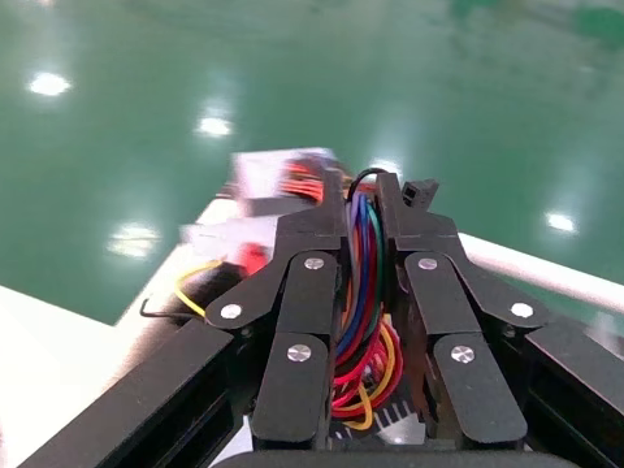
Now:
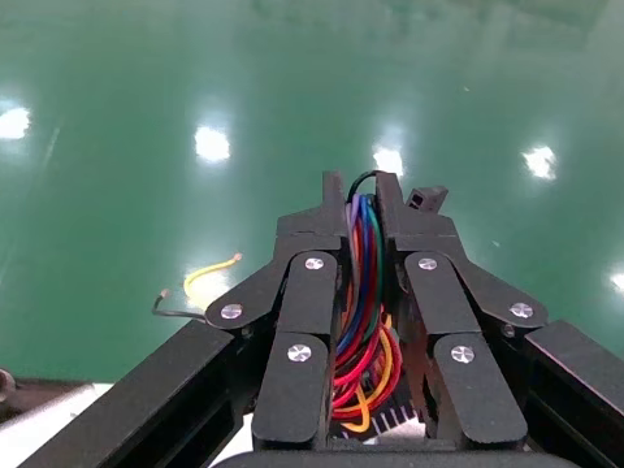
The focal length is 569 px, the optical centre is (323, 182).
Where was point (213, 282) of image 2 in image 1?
hidden
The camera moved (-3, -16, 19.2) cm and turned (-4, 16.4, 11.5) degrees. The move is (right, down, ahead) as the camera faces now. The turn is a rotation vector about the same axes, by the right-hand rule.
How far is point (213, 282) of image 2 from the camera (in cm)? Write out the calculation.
In image 1: hidden, so can't triangulate
Depth by eye ≈ 158.7 cm
